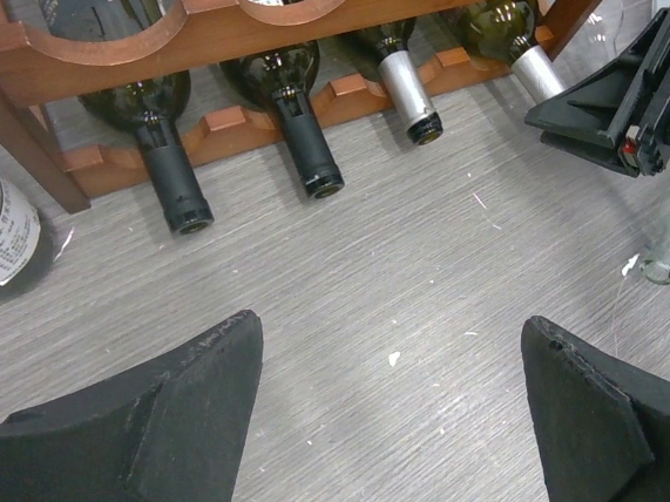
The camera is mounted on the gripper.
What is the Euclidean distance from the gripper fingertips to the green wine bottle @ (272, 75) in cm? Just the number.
27.0
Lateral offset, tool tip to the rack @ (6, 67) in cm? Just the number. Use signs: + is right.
-17.5
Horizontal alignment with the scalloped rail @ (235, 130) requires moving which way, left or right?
left
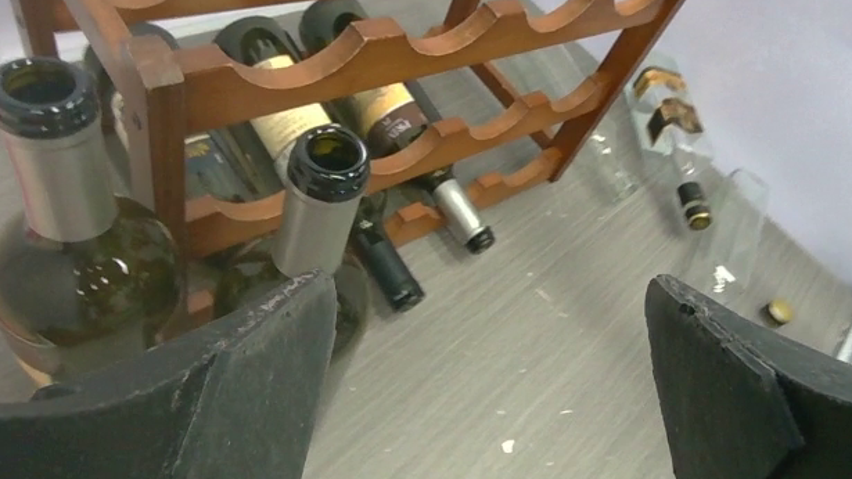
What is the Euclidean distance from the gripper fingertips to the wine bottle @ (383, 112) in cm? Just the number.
42.4
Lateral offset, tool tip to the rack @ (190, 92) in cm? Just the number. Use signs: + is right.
-13.0
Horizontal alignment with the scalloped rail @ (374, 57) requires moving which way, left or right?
left
